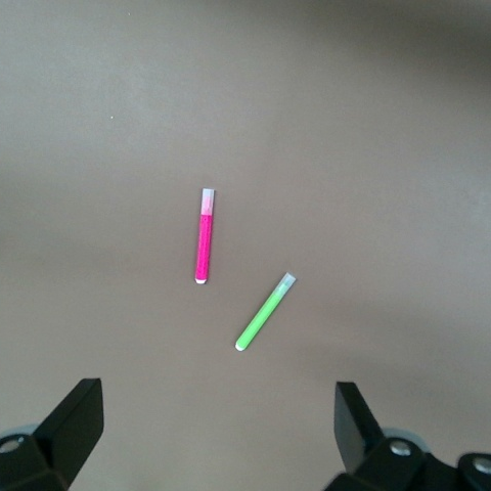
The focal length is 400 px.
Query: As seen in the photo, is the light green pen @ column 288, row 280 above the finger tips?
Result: Yes.
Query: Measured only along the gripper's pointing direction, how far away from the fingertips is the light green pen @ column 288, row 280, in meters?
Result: The light green pen @ column 288, row 280: 0.383 meters.
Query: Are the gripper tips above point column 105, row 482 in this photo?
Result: Yes.
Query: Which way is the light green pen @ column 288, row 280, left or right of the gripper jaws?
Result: Easy: right.
